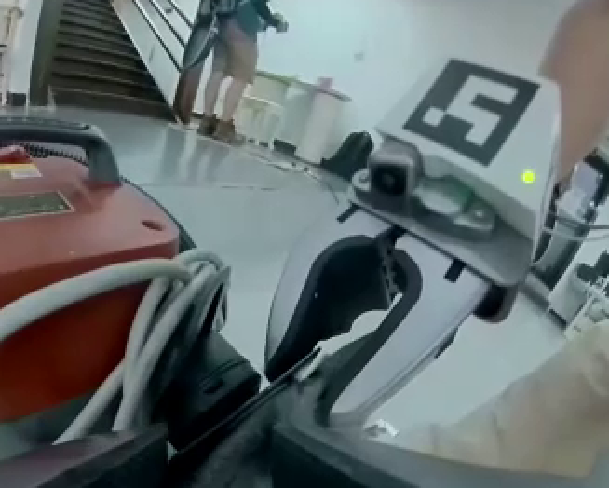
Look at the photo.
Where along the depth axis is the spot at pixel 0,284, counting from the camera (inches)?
About 2.1 in.
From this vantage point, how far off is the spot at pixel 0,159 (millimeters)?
About 135 mm.
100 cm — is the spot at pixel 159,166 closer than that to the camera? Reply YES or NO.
YES.
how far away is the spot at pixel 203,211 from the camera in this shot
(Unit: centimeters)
About 61.6 cm.
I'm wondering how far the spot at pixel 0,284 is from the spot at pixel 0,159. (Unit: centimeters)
About 17.9 cm.
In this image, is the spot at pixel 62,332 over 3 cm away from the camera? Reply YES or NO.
YES.
